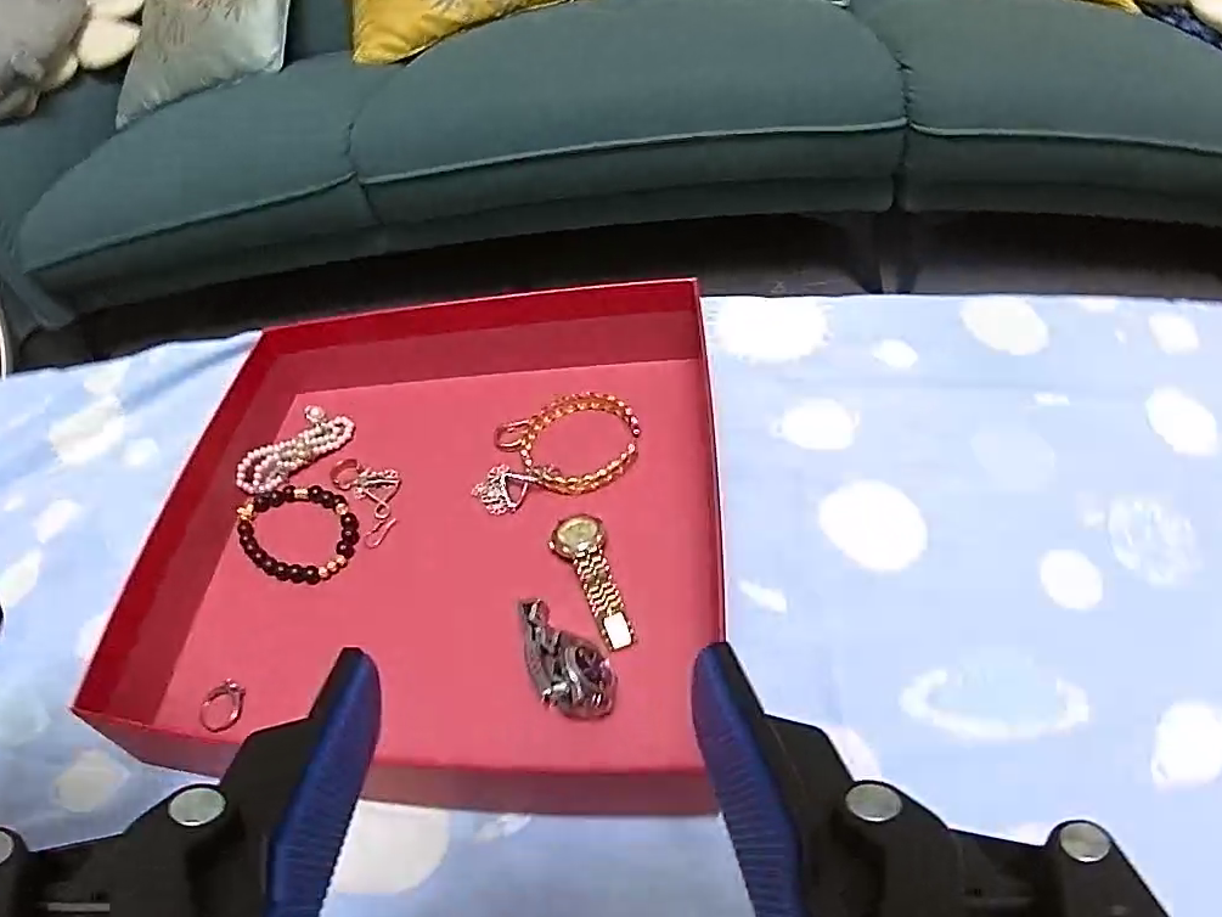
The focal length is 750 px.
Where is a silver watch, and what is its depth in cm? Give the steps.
Location: (567, 660)
Endpoints: (527, 677), (594, 643)
Apparent size = √((594 - 527)² + (677 - 643)²) = 75 px
True size ≈ 2.7 cm
Depth = focal length × true size / apparent size = 750 × 2.7 / 75 = 27.0 cm
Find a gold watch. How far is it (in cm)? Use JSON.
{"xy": [593, 581], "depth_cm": 29.2}
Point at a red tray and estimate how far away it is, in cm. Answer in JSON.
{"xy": [142, 597], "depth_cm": 29.0}
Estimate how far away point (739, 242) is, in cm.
116.1
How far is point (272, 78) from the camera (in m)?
1.107
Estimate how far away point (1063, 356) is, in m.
0.324
